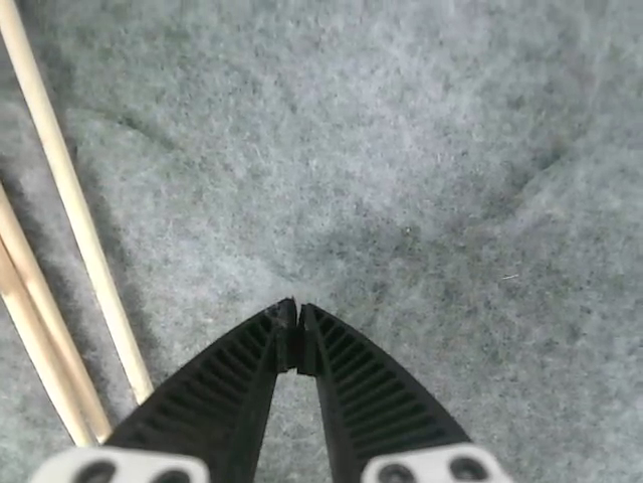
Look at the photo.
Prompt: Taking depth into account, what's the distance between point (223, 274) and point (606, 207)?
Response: 12.5 cm

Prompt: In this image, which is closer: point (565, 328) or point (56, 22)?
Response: Point (56, 22)

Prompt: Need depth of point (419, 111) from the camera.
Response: 14.2 cm

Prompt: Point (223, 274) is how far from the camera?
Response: 14.4 cm

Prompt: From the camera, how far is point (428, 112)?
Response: 14.2 cm

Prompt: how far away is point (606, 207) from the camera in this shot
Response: 14.8 cm

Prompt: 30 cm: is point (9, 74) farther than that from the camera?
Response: No

